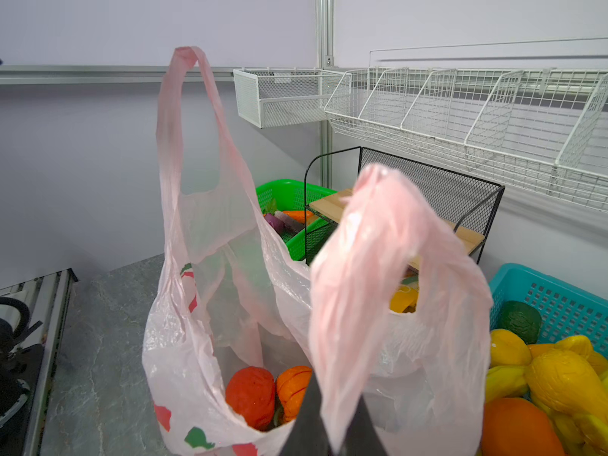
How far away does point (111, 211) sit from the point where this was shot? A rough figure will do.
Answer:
About 64 cm.
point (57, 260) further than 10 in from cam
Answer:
Yep
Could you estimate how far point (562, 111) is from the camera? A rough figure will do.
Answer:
Depth: 35 cm.
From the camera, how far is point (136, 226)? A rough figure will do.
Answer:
Looks like 68 cm.
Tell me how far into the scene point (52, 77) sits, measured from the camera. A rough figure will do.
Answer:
50 cm, roughly.
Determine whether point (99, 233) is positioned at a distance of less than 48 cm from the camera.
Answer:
Nope
